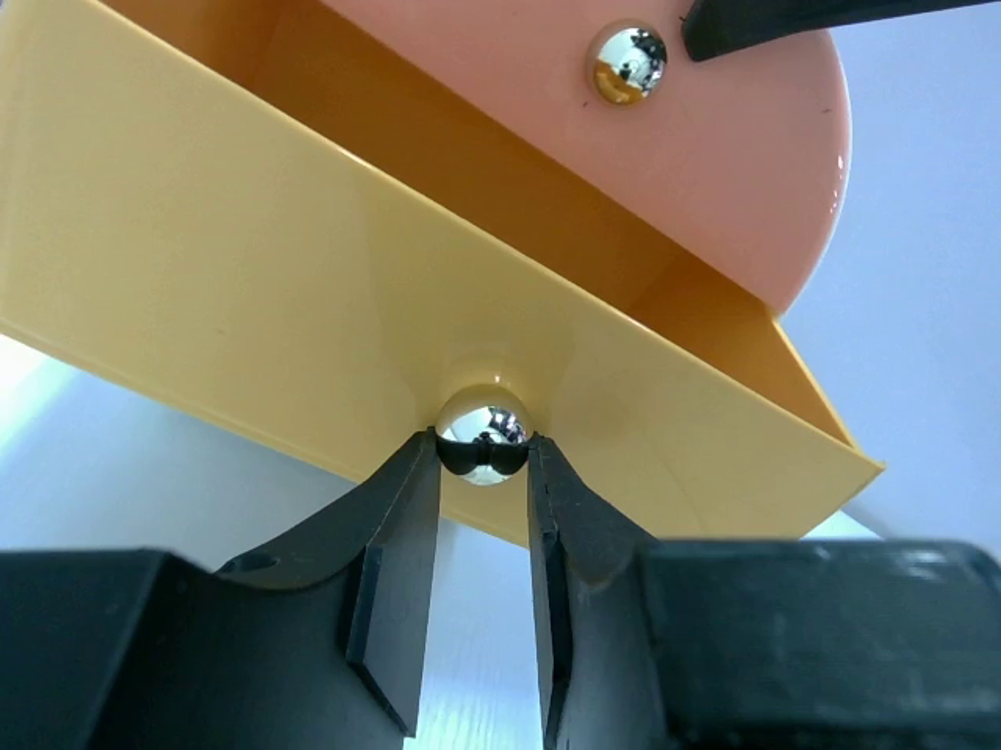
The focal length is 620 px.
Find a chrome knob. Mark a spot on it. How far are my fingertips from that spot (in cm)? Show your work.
Where the fingertips would meet: pixel (478, 452), depth ≈ 14.9 cm
Chrome knob: pixel (627, 61), depth ≈ 16.8 cm
Forward = object depth − fingertip depth = 16.8 − 14.9 = 1.9 cm
Right of the fingertips ≈ 4.0 cm
Down from the fingertips ≈ -10.5 cm
Straight-line distance = √(forward² + right² + down²) = √(1.9² + 4.0² + (-10.5)²) = 11.4 cm
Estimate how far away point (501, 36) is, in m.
0.173
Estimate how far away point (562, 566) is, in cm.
3.3
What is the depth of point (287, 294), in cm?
13.1
